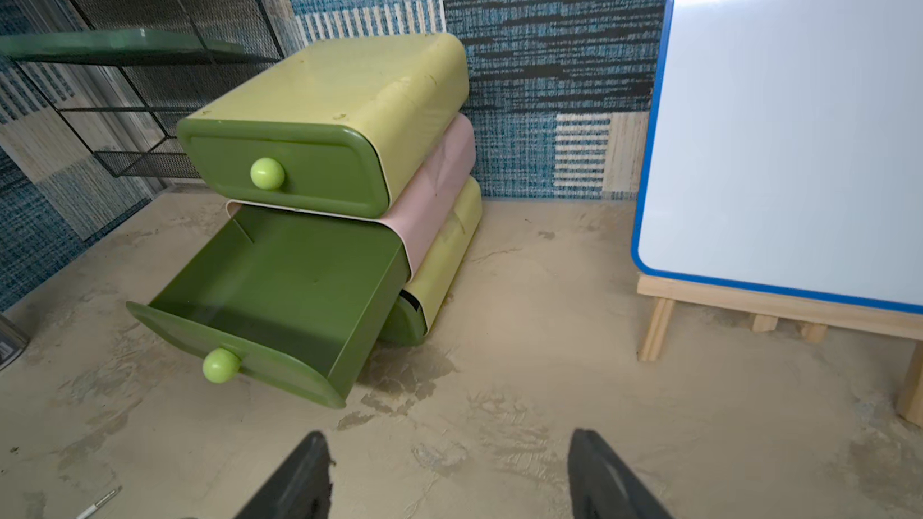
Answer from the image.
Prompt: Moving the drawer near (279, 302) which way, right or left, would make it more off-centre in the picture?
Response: Left

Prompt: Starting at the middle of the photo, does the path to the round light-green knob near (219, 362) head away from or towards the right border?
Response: Away from

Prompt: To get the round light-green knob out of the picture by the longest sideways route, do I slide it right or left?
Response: Right

